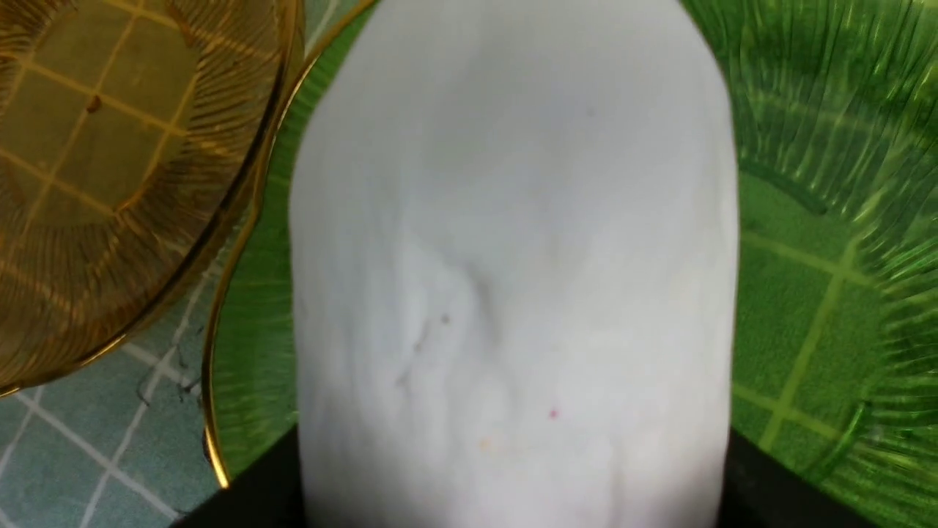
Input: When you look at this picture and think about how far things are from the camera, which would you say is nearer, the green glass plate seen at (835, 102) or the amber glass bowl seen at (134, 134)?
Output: the green glass plate
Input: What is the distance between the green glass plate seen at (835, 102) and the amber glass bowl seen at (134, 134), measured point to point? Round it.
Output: 26 centimetres
